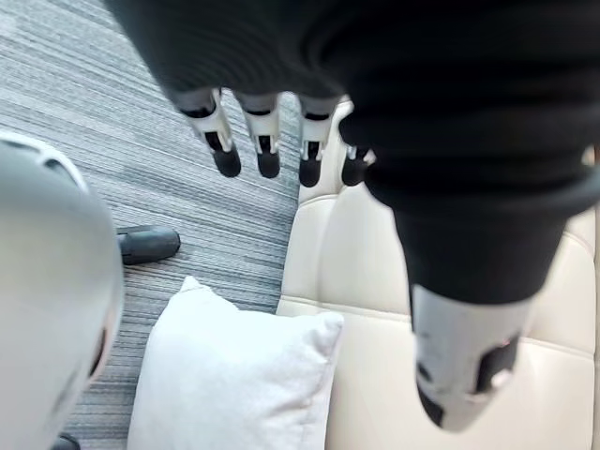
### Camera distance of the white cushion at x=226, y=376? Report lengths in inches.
11.5 inches

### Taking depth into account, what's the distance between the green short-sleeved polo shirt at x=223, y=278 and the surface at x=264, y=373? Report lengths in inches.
Not in frame

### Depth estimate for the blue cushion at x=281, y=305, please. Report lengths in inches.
Blue cushion not found

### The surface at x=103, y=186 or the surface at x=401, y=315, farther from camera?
The surface at x=103, y=186

